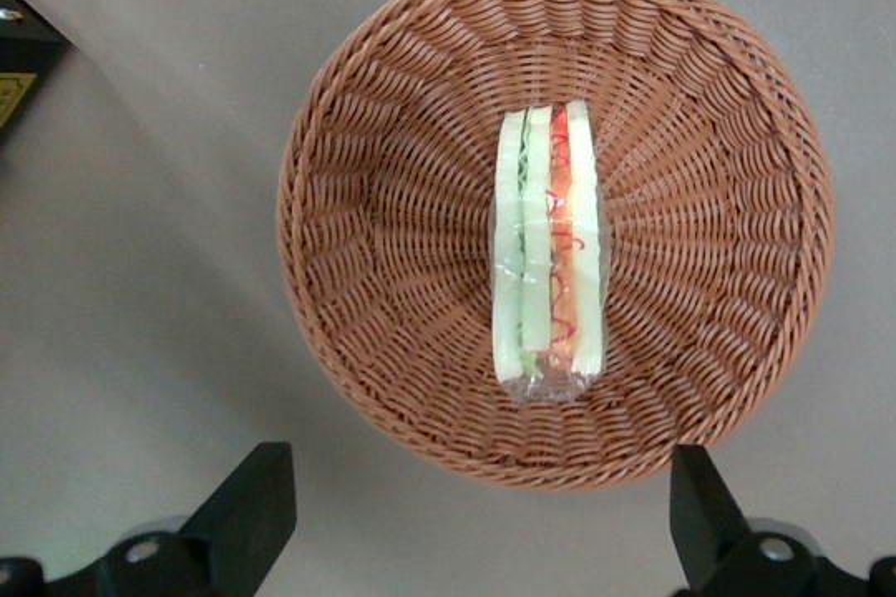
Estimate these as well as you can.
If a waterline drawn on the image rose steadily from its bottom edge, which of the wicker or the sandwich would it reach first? the wicker
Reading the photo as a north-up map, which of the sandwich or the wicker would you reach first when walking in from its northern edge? the sandwich
